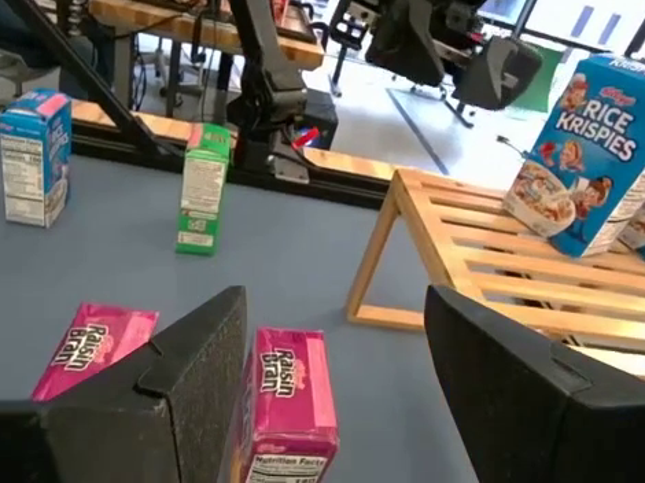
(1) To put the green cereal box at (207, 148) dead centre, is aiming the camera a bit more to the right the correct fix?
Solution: no
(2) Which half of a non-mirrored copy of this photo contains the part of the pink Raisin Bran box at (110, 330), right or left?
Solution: left
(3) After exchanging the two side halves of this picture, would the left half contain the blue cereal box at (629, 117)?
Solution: yes
